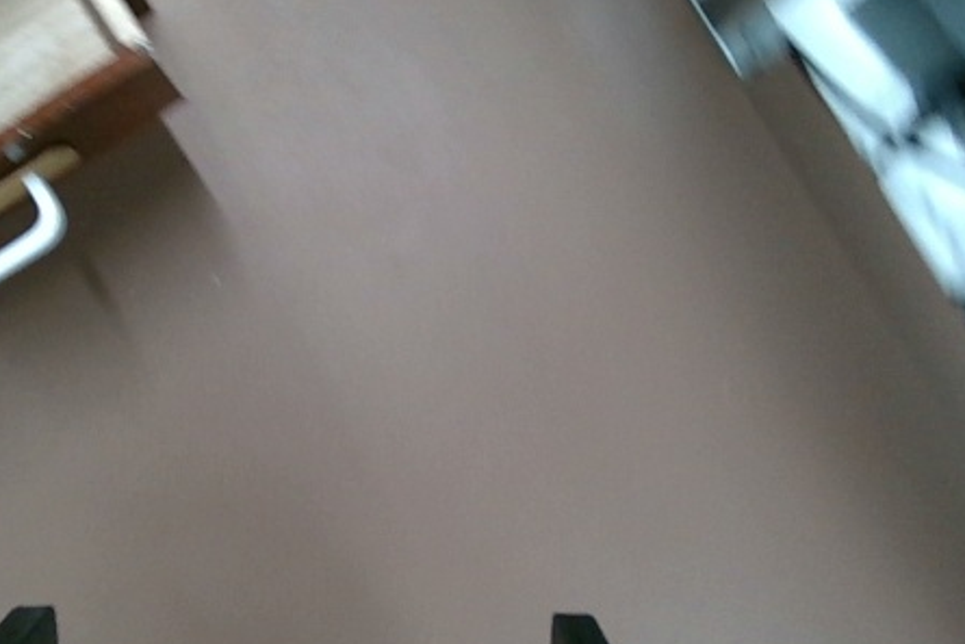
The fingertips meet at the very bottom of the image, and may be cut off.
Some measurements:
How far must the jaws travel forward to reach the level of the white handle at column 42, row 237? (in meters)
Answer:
Still 0.260 meters.
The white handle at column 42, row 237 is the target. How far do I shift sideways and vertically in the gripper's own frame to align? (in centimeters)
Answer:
Shift 14.7 centimeters left and 7.5 centimeters up.
